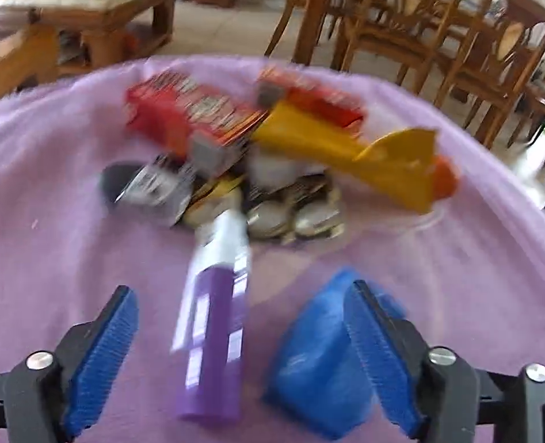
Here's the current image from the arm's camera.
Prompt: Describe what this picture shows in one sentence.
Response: A gripper with blue-padded fingers reaches over a purple-covered table holding a purple and white tube, a blue item and a pile of red, yellow and silvery things, with wooden chairs in the background.

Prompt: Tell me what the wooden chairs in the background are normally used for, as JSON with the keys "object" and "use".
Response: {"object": "wooden chair", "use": "sitting"}

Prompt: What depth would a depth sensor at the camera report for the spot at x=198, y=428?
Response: About 130 millimetres from the camera.

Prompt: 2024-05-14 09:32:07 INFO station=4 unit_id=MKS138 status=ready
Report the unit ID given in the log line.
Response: The unit ID is MKS138.

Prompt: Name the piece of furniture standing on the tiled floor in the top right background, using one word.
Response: Chair

